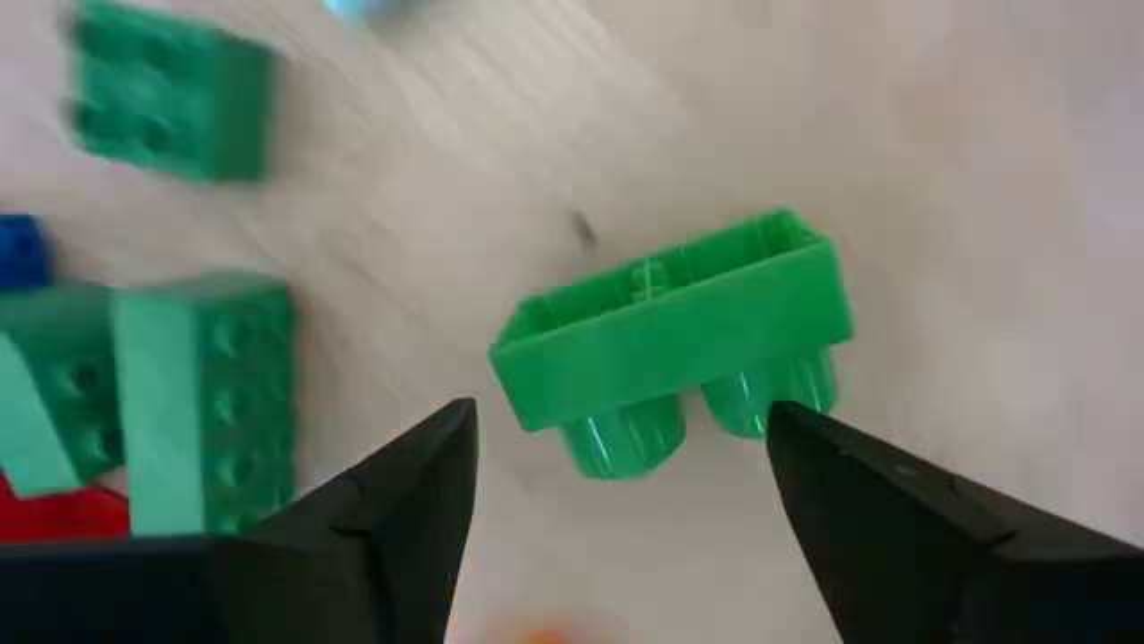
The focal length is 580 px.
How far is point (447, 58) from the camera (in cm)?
13.1
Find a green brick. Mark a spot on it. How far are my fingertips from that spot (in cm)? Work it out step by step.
Where the fingertips would meet: pixel (631, 422), depth ≈ 10.9 cm
Green brick: pixel (678, 365), depth ≈ 10.6 cm
Ahead = object depth - fingertip depth = 10.6 - 10.9 = -0.3 cm
Right of the fingertips ≈ 0.8 cm
Down from the fingertips ≈ -1.1 cm
Distance = √(ahead² + right² + down²) = √((-0.3)² + 0.8² + (-1.1)²) = 1.4 cm
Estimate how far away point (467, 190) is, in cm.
13.9
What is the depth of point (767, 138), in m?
0.13
